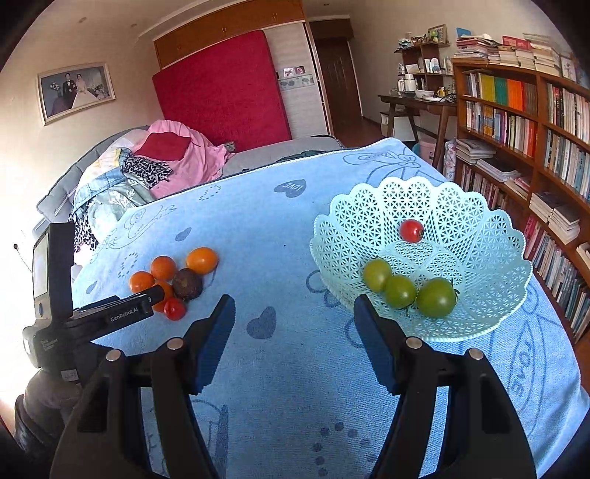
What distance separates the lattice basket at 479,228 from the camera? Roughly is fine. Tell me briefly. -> The distance from the camera to the lattice basket at 479,228 is 19 centimeters.
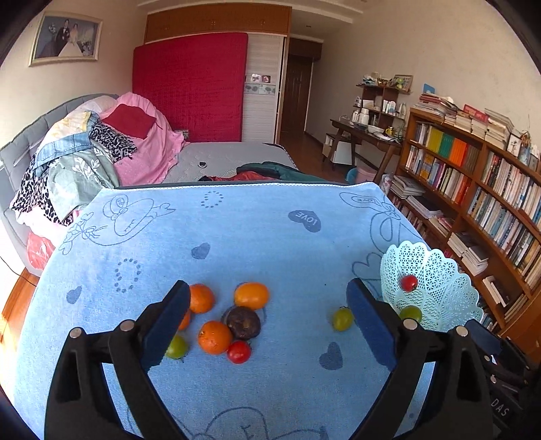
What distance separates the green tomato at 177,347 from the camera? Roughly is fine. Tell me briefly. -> The distance from the camera to the green tomato at 177,347 is 18 centimeters.
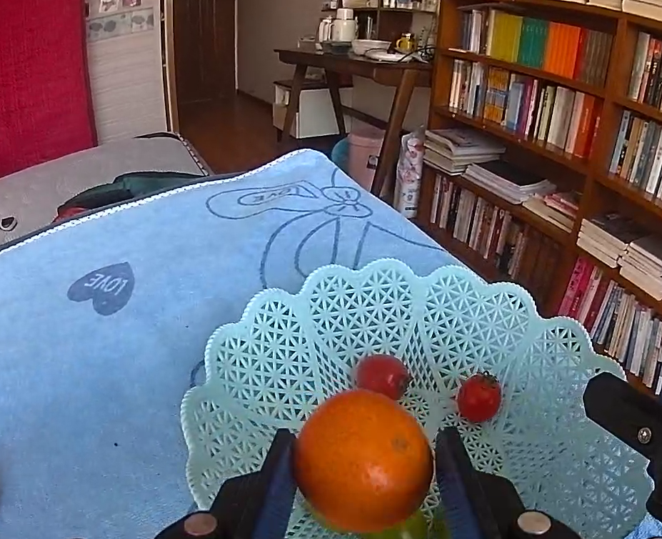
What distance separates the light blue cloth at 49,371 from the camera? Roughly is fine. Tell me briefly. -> The distance from the camera to the light blue cloth at 49,371 is 26 centimeters.
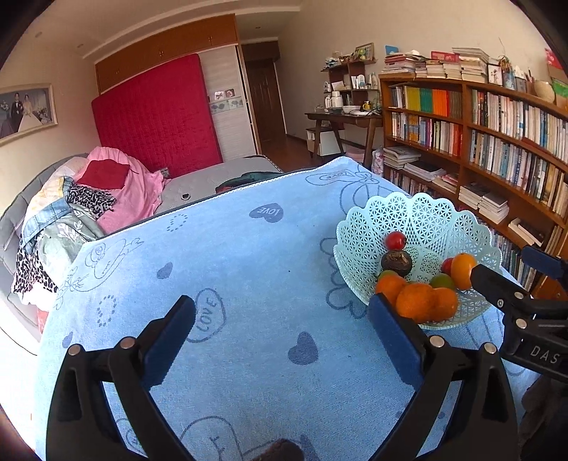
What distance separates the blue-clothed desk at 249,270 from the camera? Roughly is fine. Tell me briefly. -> The distance from the camera to the blue-clothed desk at 249,270 is 30 centimeters.
